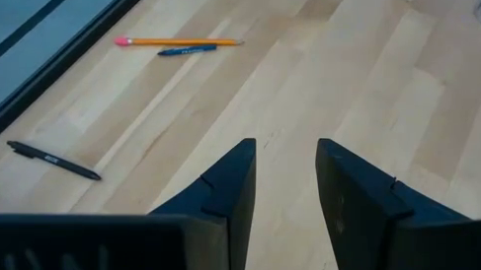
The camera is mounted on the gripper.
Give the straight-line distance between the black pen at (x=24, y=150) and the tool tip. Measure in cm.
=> 44.4
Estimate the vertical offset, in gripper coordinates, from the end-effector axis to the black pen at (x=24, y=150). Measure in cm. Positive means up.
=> -14.8
